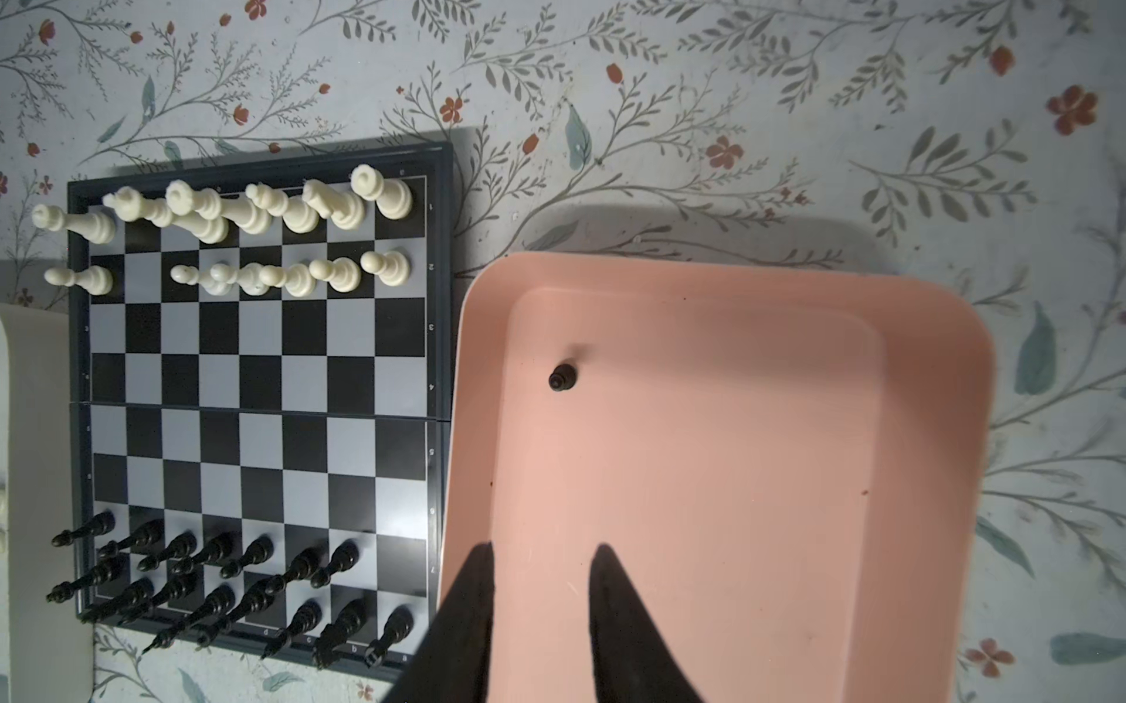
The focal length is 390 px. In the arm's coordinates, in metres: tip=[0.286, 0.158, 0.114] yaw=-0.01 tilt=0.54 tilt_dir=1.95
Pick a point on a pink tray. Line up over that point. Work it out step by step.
Pink tray: at (760, 443)
Spot straight below the gripper: (583, 458)
Error right in the image ≈ 0.080 m
Error up in the image ≈ 0.010 m
Image right, in the arm's axes = (cos(yaw), sin(yaw)) = (cos(-0.01), sin(-0.01)) = (1.000, -0.010)
Image up, in the arm's axes = (-sin(yaw), cos(yaw)) = (0.010, 1.000)
Move = error right × image right + error up × image up = 0.080 × (1.000, -0.010) + 0.010 × (0.010, 1.000) = (0.080, 0.009) m
Goal = tip + move = (0.286, 0.158) + (0.080, 0.009) = (0.366, 0.167) m
Length of the move = √(0.080² + 0.009²) = 0.081 m
Lined up before the move (within 0.02 m)? 0.081 ≥ 0.02, so no
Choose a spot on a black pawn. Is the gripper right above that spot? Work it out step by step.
Black pawn: at (346, 555)
Spot straight below the gripper: (583, 458)
Error right in the image ≈ -0.116 m
Error up in the image ≈ -0.046 m
Image right, in the arm's axes = (cos(yaw), sin(yaw)) = (cos(-0.01), sin(-0.01)) = (1.000, -0.010)
Image up, in the arm's axes = (-sin(yaw), cos(yaw)) = (0.010, 1.000)
Move = error right × image right + error up × image up = -0.116 × (1.000, -0.010) + (-0.046) × (0.010, 1.000) = (-0.116, -0.045) m
Goal = tip + move = (0.286, 0.158) + (-0.116, -0.045) = (0.170, 0.113) m
Length of the move = √((-0.116)² + (-0.045)²) = 0.124 m
Lined up (within 0.02 m)? 0.124 ≥ 0.02, so no
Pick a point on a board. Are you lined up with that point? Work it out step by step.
Board: at (260, 413)
Spot straight below the gripper: (583, 458)
Error right in the image ≈ -0.170 m
Error up in the image ≈ 0.017 m
Image right, in the arm's axes = (cos(yaw), sin(yaw)) = (cos(-0.01), sin(-0.01)) = (1.000, -0.010)
Image up, in the arm's axes = (-sin(yaw), cos(yaw)) = (0.010, 1.000)
Move = error right × image right + error up × image up = -0.170 × (1.000, -0.010) + 0.017 × (0.010, 1.000) = (-0.170, 0.019) m
Goal = tip + move = (0.286, 0.158) + (-0.170, 0.019) = (0.116, 0.177) m
Length of the move = √((-0.170)² + 0.019²) = 0.171 m
Lined up (within 0.02 m)? 0.171 ≥ 0.02, so no
